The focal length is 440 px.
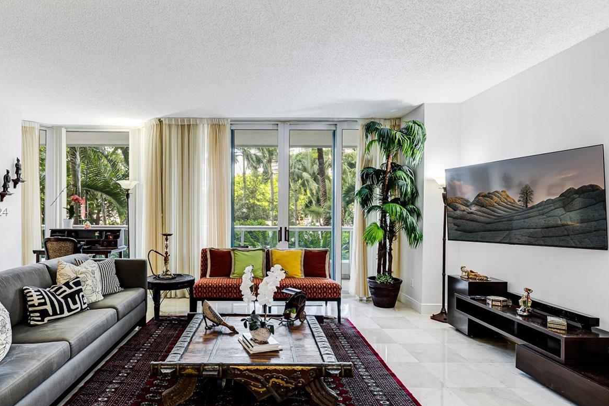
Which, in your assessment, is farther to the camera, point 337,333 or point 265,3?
point 337,333

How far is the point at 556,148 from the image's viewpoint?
3975mm

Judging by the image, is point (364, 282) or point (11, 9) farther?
point (364, 282)

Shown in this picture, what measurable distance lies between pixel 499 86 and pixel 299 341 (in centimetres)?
345

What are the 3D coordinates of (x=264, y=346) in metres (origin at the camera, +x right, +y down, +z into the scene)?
(-0.26, 0.92, 2.80)

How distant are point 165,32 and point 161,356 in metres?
2.65

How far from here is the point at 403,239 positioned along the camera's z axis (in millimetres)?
6404

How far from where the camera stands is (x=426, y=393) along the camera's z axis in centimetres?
313

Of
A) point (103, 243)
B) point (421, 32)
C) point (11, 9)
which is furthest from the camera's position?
point (103, 243)

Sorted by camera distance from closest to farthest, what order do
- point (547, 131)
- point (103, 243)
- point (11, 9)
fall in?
point (11, 9) → point (547, 131) → point (103, 243)

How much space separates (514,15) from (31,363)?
12.2 feet

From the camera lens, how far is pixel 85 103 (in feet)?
17.3

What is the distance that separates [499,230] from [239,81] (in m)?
2.93

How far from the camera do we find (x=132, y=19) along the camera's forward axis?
9.79ft

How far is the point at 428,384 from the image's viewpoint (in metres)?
3.30

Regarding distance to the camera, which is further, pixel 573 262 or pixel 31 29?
pixel 573 262

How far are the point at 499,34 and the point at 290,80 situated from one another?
191 cm

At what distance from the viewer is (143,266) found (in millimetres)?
4613

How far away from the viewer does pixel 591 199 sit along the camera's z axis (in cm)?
345

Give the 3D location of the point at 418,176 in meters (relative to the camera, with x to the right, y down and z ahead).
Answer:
(1.44, -0.33, 5.89)

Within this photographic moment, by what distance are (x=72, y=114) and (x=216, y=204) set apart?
2.33 m

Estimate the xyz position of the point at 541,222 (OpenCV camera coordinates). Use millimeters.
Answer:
(1942, 163, 3891)

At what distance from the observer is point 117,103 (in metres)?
5.27
